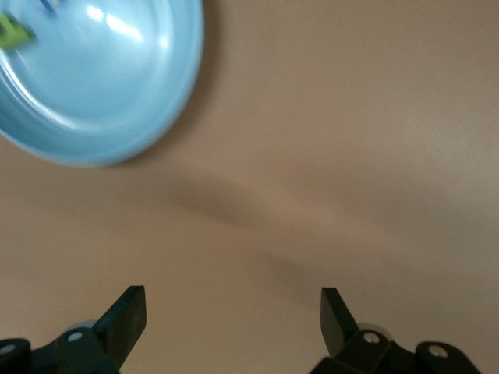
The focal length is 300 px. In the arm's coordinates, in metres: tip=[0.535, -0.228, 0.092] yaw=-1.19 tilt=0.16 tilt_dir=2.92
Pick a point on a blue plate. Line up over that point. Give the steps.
Blue plate: pixel (101, 81)
Spot straight below the gripper: (250, 236)
Offset right in the picture ≈ -0.113 m
Offset up in the picture ≈ 0.130 m
Picture right, in the arm's axes = (cos(yaw), sin(yaw)) = (cos(-1.19), sin(-1.19)) = (0.372, -0.928)
Picture up, in the arm's axes = (-sin(yaw), cos(yaw)) = (0.928, 0.372)
Move = offset right × picture right + offset up × picture up = -0.113 × (0.372, -0.928) + 0.130 × (0.928, 0.372) = (0.079, 0.153) m
Target = tip + move = (0.535, -0.228) + (0.079, 0.153) = (0.614, -0.075) m
Distance to move = √(0.079² + 0.153²) = 0.172 m
Lined up before the move (within 0.02 m)? 0.172 ≥ 0.02, so no
